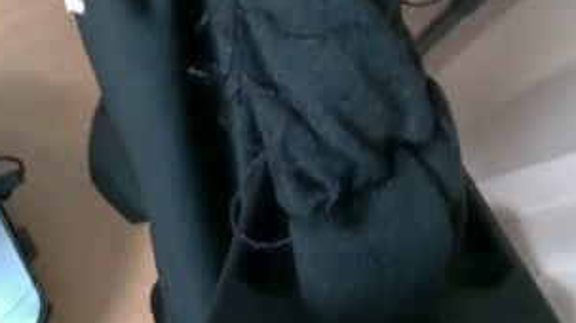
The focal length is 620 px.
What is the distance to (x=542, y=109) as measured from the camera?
0.95 meters

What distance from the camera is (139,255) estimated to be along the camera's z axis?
1.16 meters

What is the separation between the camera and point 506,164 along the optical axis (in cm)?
105.5

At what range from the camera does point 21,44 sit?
46.99 inches

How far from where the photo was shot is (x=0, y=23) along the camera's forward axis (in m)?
1.19

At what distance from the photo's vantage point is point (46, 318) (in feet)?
2.87

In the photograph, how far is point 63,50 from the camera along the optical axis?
121.3 cm

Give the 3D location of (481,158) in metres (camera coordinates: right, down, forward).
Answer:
(0.362, -0.007, 1.135)

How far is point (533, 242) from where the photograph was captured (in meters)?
1.17

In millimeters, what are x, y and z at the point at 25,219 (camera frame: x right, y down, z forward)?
(-474, 103, 1121)

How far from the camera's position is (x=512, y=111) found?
3.399 feet

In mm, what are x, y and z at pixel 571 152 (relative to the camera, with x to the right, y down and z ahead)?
(417, -13, 887)
